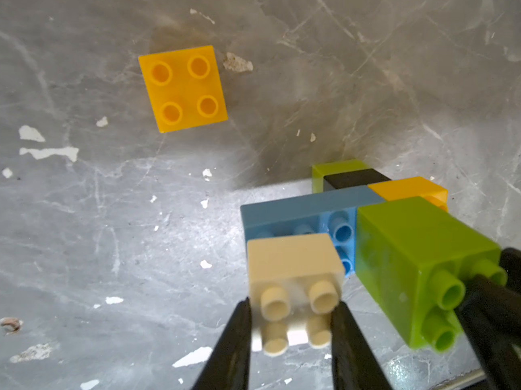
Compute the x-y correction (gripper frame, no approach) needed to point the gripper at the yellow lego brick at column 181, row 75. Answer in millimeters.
It's 46 mm left and 68 mm up in the gripper's frame.
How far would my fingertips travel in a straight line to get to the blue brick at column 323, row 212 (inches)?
About 1.6 in straight-line.
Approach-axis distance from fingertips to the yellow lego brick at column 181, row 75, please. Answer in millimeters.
Close to 61 mm.
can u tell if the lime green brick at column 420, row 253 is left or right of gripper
Right, no doubt.
